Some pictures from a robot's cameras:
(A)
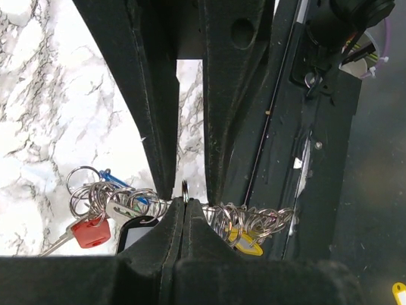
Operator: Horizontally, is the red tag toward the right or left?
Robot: Left.
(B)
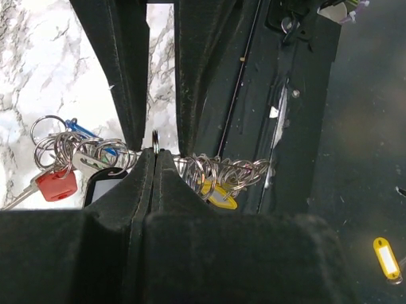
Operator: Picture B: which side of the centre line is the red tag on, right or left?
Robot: Left.
